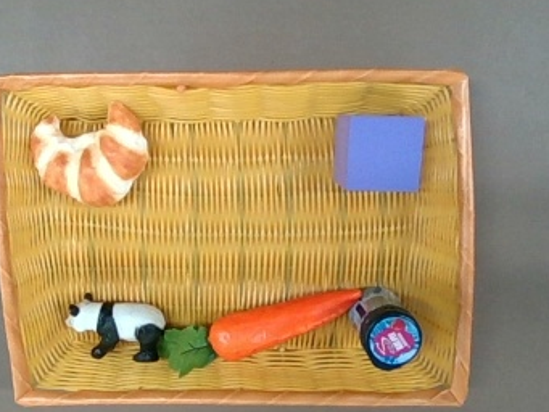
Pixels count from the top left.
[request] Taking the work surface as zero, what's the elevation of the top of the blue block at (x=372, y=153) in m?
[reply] 0.068
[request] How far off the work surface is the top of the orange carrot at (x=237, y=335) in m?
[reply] 0.039
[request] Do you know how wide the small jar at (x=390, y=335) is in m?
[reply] 0.045
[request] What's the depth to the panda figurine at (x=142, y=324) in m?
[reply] 0.560
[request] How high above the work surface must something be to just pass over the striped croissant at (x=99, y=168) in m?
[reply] 0.052
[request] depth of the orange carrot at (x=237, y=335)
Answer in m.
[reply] 0.557
